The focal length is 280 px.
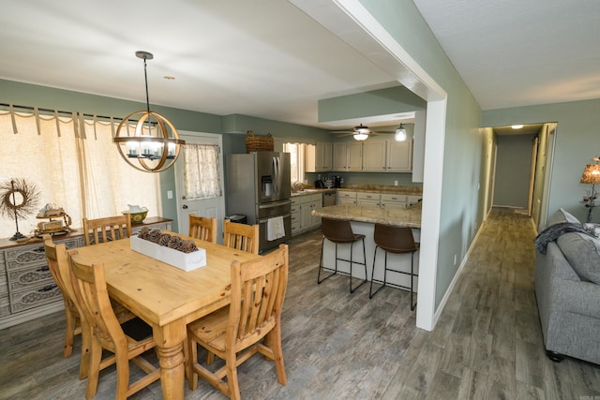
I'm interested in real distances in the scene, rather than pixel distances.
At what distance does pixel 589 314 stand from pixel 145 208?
4436 mm

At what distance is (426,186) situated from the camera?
2.42m

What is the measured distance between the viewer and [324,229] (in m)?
3.31

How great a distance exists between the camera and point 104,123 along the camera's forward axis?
3.45 meters

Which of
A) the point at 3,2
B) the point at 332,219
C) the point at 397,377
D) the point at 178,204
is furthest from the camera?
the point at 178,204

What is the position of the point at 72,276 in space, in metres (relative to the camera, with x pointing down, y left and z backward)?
(0.46, 1.36, -1.65)

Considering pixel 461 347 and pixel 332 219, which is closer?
pixel 461 347

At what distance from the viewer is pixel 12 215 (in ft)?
9.33

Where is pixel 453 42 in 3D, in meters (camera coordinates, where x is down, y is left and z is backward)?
(-1.16, -1.13, -2.03)

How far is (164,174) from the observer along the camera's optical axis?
163 inches

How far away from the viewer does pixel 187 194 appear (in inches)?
175

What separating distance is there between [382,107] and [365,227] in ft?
4.83

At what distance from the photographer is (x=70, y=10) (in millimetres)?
1558

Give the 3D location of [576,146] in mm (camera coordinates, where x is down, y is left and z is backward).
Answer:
(-754, -3897, -3885)

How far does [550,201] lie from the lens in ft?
13.5

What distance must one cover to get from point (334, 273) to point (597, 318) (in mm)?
2494

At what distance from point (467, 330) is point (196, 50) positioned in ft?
10.9

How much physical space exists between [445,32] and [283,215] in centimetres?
377

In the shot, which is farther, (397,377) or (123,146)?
(123,146)

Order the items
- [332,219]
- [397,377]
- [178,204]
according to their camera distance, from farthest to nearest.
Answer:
[178,204]
[332,219]
[397,377]

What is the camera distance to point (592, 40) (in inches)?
78.8

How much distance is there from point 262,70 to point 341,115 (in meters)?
1.35

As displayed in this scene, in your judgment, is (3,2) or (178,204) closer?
(3,2)
